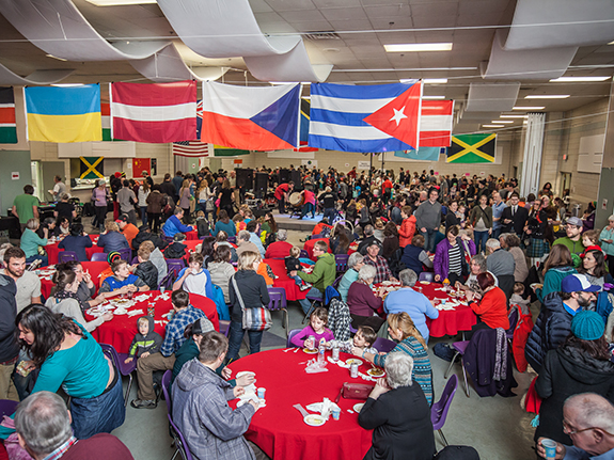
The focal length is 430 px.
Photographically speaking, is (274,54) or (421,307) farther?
(274,54)

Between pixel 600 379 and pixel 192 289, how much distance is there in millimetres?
3974

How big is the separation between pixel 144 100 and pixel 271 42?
2.57m

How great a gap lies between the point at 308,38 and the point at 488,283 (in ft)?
18.5

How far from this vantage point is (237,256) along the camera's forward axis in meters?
6.88

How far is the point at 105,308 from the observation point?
16.1 feet

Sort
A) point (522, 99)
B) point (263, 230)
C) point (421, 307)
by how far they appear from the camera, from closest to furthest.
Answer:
1. point (421, 307)
2. point (263, 230)
3. point (522, 99)

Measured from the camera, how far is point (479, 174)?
28.9 metres

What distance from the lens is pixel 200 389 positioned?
268 centimetres

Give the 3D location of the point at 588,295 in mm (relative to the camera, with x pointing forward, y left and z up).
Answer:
(4131, -2665, -616)

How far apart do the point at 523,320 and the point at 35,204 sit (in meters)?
10.5

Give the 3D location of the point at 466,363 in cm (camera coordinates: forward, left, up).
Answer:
(473, -173, -146)

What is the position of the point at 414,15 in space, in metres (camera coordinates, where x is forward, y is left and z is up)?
(6.69, -1.66, 3.32)

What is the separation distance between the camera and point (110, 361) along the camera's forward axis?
3447 mm

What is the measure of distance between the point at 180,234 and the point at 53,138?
2797mm

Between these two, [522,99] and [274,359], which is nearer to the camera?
[274,359]

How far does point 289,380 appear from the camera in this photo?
3.50 m

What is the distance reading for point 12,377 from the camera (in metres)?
3.71

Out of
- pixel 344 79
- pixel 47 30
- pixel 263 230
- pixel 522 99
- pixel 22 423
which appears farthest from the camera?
pixel 522 99

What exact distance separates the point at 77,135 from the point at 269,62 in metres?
3.67

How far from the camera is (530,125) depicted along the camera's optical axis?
1885 centimetres

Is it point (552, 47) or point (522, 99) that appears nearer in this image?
point (552, 47)

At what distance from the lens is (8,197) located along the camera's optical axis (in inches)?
500
